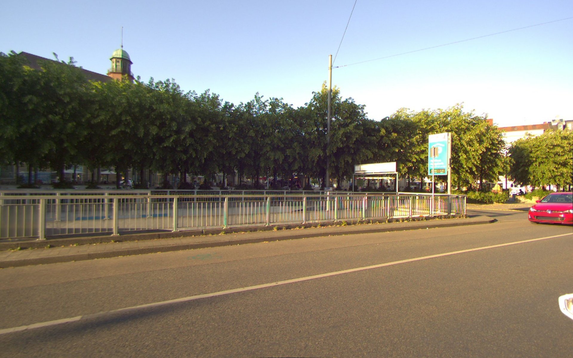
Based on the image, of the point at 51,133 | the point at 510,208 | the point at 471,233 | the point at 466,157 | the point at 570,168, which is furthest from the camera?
the point at 570,168

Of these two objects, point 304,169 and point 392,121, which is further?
point 392,121

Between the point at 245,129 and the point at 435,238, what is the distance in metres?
15.4

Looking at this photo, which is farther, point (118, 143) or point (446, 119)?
point (446, 119)

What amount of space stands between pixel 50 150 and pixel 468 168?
30.4 meters

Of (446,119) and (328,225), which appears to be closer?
(328,225)

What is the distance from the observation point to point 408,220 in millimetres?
12020

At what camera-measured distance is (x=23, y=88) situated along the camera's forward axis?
1438 cm

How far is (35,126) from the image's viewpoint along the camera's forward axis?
14.3 metres

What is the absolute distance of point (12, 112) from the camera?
13.9 meters

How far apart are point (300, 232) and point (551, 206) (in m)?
11.7

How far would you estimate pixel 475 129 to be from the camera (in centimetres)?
2419

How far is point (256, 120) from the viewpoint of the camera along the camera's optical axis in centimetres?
2103

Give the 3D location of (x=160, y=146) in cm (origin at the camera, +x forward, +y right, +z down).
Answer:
(1786, -780, -200)

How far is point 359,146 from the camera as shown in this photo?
22.1 meters

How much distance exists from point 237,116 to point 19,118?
1162 centimetres

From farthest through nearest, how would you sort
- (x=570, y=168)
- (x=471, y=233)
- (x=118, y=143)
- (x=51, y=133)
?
(x=570, y=168)
(x=118, y=143)
(x=51, y=133)
(x=471, y=233)

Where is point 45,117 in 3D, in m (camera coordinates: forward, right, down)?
(14.83, -12.28, -3.07)

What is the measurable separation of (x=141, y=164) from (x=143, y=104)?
354cm

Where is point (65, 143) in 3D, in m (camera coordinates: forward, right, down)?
(15.32, -11.63, -1.86)

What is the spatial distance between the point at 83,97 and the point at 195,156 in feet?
21.7

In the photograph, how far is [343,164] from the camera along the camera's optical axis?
22.1 m

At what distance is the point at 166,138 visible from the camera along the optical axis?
57.2 ft
